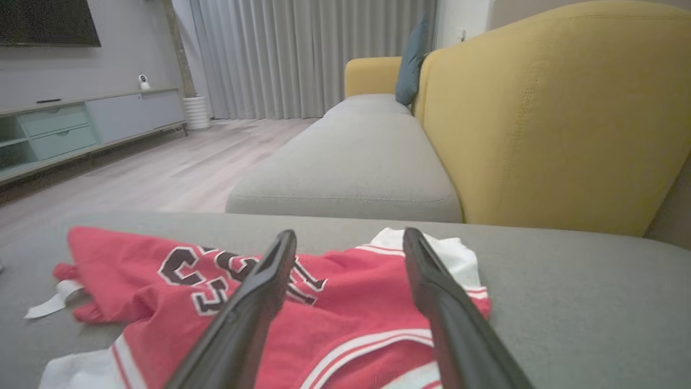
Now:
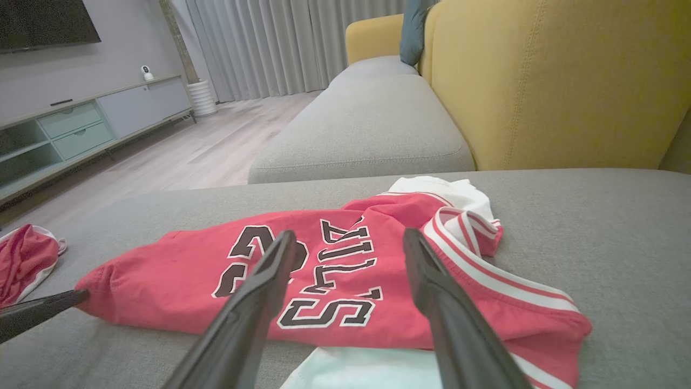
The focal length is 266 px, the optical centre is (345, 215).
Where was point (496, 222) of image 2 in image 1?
[483, 292]
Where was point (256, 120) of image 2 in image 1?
[248, 140]
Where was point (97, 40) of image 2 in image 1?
[97, 44]
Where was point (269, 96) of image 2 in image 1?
[265, 118]
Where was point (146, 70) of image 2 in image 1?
[143, 79]
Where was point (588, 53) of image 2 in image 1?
[582, 117]
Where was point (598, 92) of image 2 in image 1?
[590, 155]
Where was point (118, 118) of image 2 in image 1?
[105, 123]
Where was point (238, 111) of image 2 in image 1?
[232, 129]
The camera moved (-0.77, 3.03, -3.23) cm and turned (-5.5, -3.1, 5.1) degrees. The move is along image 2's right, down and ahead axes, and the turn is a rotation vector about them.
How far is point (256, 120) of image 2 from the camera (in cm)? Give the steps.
Match in image 1: (248, 140)
Lens distortion: small
Without the rotation = (248, 140) rotated by (5.5, 3.1, -5.1) degrees = (254, 122)
Parallax in x = 254 - 256 = -2 px, too small to triangulate
Depth: about 260.9 cm
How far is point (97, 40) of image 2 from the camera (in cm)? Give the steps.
Match in image 1: (97, 44)
Lens distortion: too large to triangulate
Depth: about 209.3 cm
